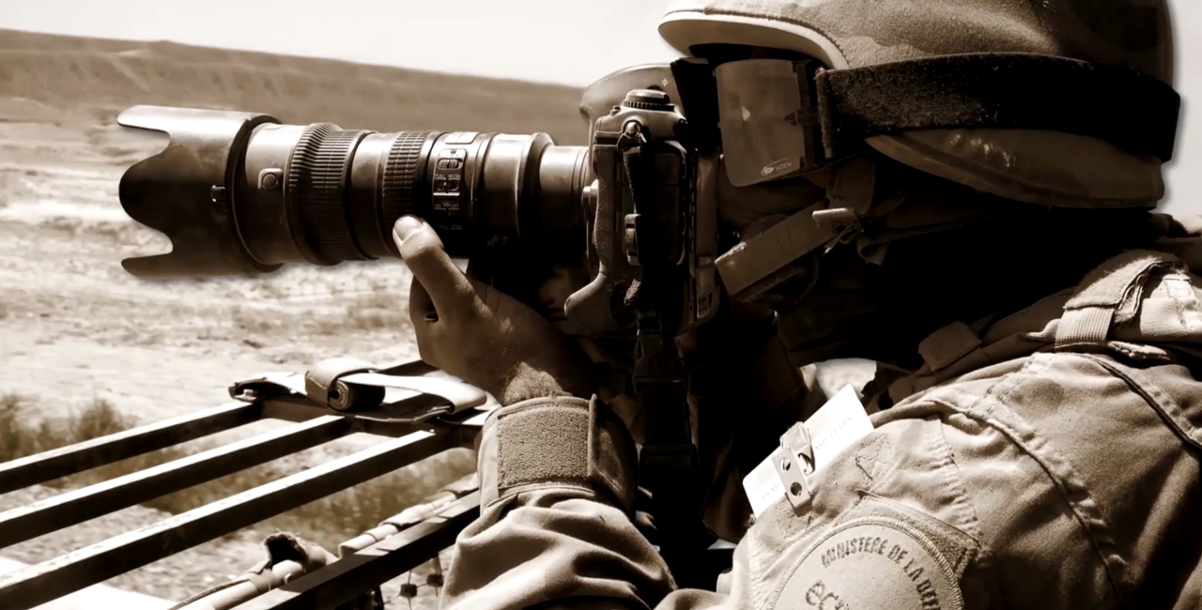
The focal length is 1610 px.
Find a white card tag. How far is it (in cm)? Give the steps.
Pixel: (824, 446)
Opposite edges: (747, 499), (862, 404)
Size in the image = √((862 − 747)² + (499 − 404)²) = 149 px
True size ≈ 7.5 cm
Depth = focal length × true size ÷ size in the image = 1610 × 7.5 ÷ 149 = 81.0 cm
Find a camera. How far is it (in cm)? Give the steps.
Pixel: (450, 190)
Opposite edges: (123, 185), (714, 209)
Size in the image = √((714 − 123)² + (209 − 185)²) = 591 px
True size ≈ 37.9 cm
Depth = focal length × true size ÷ size in the image = 1610 × 37.9 ÷ 591 = 103.2 cm
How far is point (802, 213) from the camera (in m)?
0.865
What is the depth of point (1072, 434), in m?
0.741
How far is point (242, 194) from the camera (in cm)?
106.2
